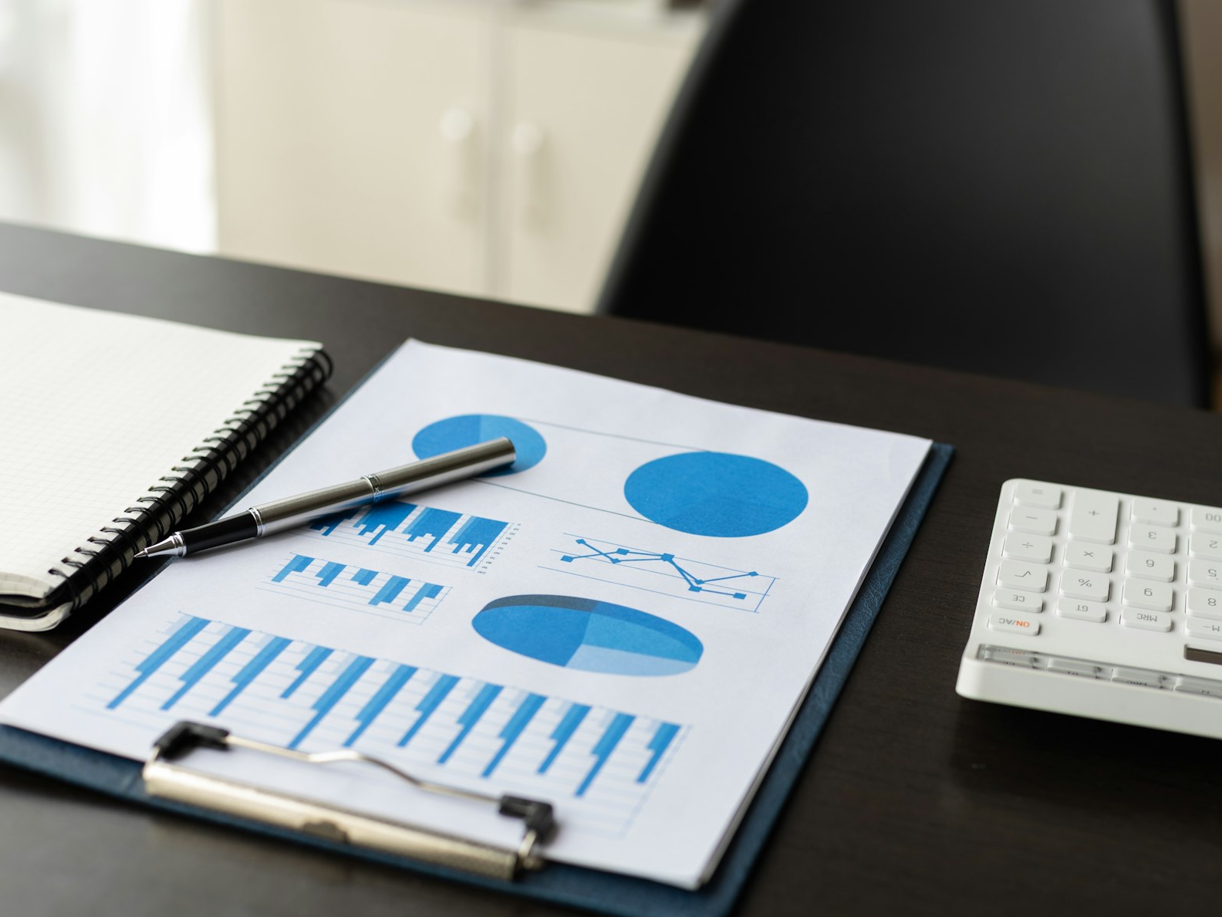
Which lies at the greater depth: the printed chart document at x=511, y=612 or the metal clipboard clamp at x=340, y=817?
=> printed chart document
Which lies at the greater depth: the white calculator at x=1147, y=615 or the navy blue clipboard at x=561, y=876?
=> white calculator
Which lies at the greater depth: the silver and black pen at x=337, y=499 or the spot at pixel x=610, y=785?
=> silver and black pen at x=337, y=499
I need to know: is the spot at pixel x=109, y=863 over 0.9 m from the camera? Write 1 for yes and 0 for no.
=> 0
